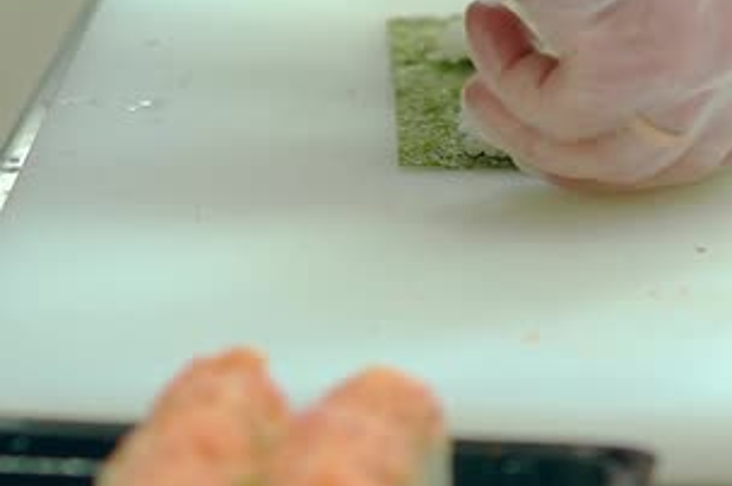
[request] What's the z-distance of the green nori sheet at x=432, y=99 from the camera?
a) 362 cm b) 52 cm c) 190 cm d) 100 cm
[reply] d
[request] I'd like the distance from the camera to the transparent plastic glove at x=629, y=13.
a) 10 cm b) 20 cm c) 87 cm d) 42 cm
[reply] c
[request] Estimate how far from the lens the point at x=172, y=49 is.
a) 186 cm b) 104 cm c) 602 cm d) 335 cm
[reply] b
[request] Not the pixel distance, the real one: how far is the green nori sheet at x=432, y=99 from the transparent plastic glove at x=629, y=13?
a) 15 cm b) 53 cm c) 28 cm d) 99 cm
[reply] a
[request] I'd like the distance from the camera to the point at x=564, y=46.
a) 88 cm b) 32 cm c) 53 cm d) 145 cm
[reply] a
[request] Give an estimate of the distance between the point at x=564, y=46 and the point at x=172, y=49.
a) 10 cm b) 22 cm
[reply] b
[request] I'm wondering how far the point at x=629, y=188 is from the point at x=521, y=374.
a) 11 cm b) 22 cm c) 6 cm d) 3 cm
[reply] a
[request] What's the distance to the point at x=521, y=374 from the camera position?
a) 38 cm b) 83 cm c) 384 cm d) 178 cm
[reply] b
